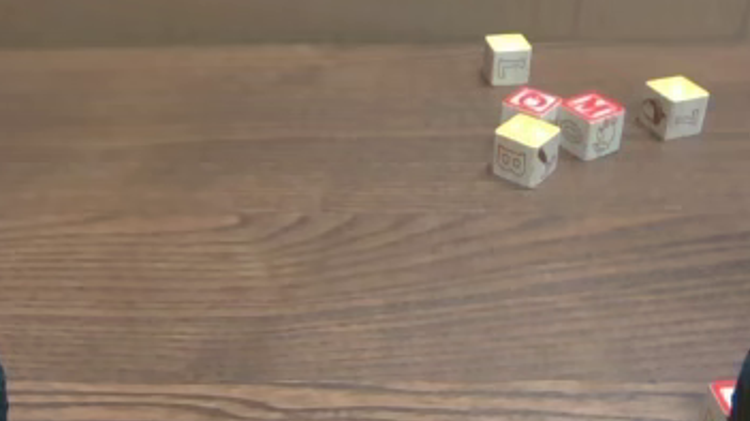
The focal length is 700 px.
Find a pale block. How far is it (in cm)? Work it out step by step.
Location: (672, 107)
Opposite edges: (641, 100), (703, 116)
Size in pixels = sqrt((703 - 641)^2 + (116 - 100)^2) = 64 px
Actual size: about 4.0 cm
Depth = focal length * actual size / size in pixels = 700 * 4.0 / 64 = 43.8 cm
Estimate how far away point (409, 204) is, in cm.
41.0
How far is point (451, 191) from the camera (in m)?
0.420
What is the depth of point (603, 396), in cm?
29.0
